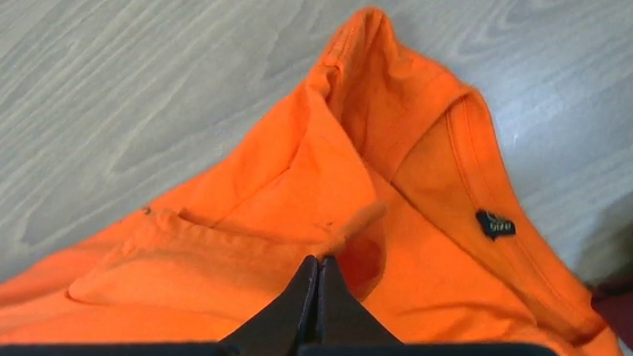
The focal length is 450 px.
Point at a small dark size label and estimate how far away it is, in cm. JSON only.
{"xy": [496, 227], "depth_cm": 23.9}
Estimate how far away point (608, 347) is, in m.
0.225
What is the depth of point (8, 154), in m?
0.346
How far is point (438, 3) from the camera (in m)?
0.248
